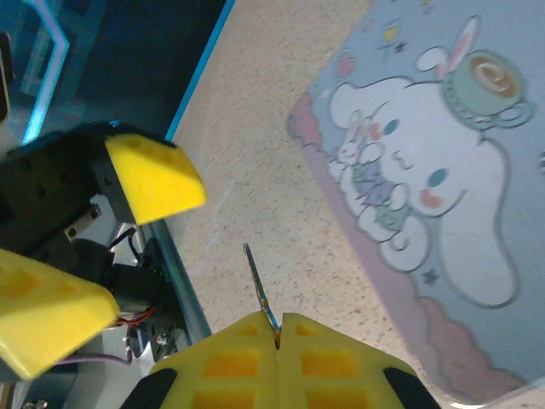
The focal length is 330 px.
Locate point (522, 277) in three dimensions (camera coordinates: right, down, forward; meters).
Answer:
(0.072, 0.020, 0.096)

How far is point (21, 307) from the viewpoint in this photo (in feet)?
0.35

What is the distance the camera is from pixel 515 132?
107 mm

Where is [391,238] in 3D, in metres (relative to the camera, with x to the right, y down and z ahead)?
(0.047, 0.012, 0.132)

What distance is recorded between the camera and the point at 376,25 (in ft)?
0.56

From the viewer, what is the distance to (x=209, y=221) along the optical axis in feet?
1.37

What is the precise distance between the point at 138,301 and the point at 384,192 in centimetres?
38.4

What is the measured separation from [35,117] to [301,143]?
61.1 centimetres

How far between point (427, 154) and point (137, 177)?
5.96 inches

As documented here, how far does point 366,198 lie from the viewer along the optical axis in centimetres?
14.7

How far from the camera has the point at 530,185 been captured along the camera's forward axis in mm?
100

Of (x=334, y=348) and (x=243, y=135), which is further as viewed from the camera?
(x=243, y=135)

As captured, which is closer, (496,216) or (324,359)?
(324,359)

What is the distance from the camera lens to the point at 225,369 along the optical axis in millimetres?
72

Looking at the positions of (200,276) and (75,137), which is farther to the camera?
(200,276)

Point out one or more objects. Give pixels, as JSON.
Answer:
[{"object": "key", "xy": [257, 285]}]

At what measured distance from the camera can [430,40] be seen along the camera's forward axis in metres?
0.14

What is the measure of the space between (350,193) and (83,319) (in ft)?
0.39
